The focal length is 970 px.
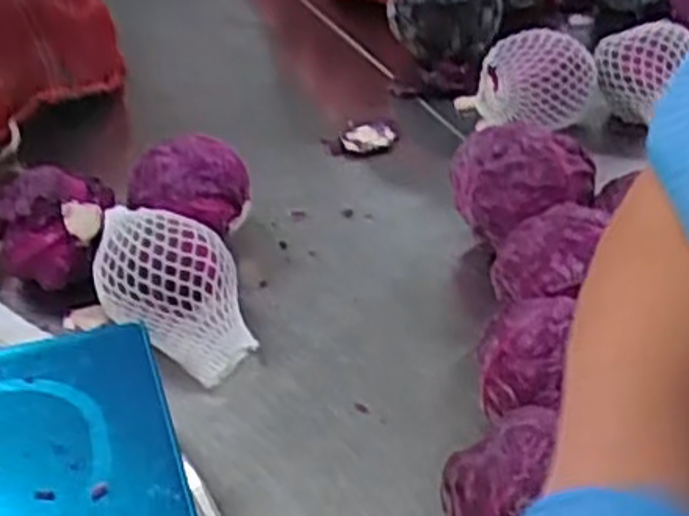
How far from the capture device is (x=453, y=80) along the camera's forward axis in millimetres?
1287

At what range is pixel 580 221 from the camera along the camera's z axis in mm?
750

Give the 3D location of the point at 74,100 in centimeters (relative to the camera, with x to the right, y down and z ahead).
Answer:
(-36.5, -21.3, 129.8)

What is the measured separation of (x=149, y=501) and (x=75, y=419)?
8.4 cm

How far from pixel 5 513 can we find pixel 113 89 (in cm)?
88.7

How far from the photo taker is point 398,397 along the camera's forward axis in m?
0.75

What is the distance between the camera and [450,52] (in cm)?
127.1

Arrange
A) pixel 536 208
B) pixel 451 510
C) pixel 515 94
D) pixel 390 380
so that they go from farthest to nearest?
1. pixel 515 94
2. pixel 536 208
3. pixel 390 380
4. pixel 451 510

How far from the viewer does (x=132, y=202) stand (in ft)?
3.02

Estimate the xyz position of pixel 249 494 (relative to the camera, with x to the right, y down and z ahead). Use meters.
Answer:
(-0.067, 0.168, 0.685)

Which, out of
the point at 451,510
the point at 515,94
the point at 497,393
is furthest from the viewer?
the point at 515,94

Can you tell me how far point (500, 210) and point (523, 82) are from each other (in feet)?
0.83

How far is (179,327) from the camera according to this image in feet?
2.57

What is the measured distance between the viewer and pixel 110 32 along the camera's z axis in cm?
130.9

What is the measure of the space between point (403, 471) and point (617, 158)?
0.51 metres

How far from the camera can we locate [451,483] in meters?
0.58

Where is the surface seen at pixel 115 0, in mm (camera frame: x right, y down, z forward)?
(-541, -607, 2269)

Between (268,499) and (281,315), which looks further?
(281,315)

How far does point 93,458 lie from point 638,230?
1.144 feet

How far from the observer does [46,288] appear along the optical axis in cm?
89.0

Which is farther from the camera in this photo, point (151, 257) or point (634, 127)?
point (634, 127)

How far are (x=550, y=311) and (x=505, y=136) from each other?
0.26m
